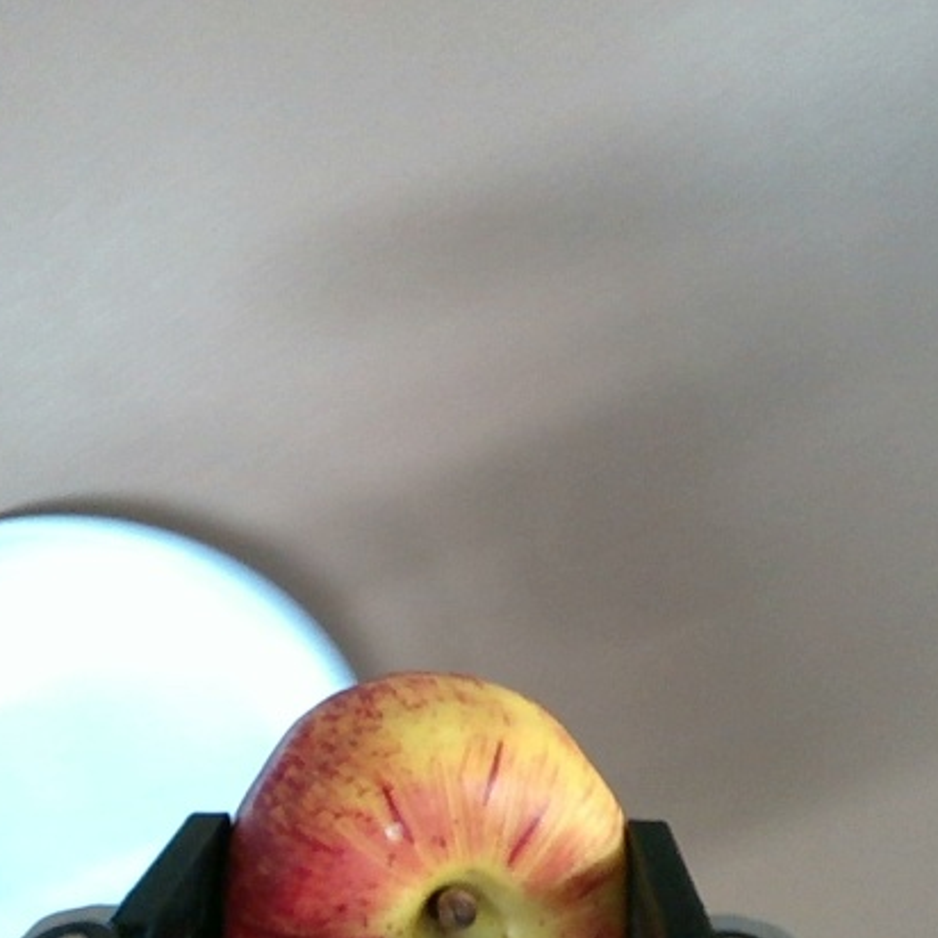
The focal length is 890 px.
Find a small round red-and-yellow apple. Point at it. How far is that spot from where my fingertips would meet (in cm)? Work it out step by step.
Where the fingertips would meet: pixel (427, 887), depth ≈ 16.4 cm
Small round red-and-yellow apple: pixel (426, 907), depth ≈ 13.1 cm
Ahead = object depth - fingertip depth = 13.1 - 16.4 = -3.3 cm
Right of the fingertips ≈ 0.2 cm
Down from the fingertips ≈ -1.0 cm
Straight-line distance = sqrt(ahead^2 + right^2 + down^2) = sqrt((-3.3)^2 + 0.2^2 + (-1.0)^2) = 3.5 cm
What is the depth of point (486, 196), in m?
0.284
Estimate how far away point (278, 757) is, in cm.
14.0
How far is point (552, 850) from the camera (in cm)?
13.2
